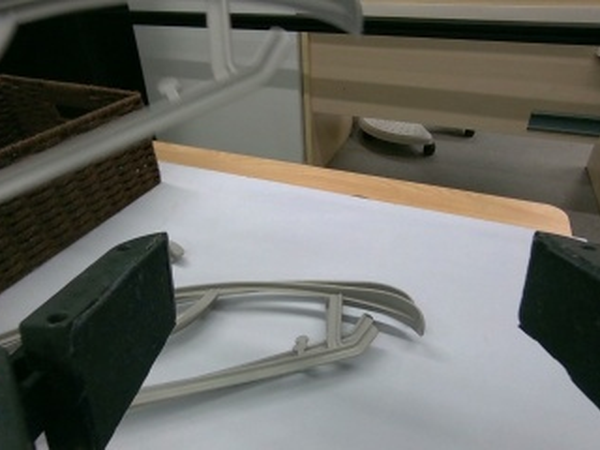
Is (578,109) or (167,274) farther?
(578,109)

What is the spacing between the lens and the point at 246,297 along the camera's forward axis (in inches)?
14.34

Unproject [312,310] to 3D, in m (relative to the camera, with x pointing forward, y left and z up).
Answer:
(0.348, -0.011, -0.073)

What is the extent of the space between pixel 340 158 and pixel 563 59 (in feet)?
3.250

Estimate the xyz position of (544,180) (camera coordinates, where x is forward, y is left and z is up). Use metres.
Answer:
(1.696, -1.041, 0.188)

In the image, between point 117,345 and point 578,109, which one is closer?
point 117,345

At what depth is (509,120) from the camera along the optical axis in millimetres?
1329

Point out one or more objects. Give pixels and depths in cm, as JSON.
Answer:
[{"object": "brown woven basket", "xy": [32, 229], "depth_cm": 39.5}]

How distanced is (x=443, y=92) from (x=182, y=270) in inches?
48.71

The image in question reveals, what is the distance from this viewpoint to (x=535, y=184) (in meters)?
1.671

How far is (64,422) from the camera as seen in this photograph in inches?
2.51

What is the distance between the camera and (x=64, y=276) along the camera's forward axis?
1.310ft

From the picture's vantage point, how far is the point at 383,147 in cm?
202.7

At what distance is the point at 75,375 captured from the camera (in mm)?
62

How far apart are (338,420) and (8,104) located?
24.43 inches

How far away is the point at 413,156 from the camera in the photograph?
1.925 m

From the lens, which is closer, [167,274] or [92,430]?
[92,430]

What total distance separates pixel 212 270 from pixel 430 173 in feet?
5.123
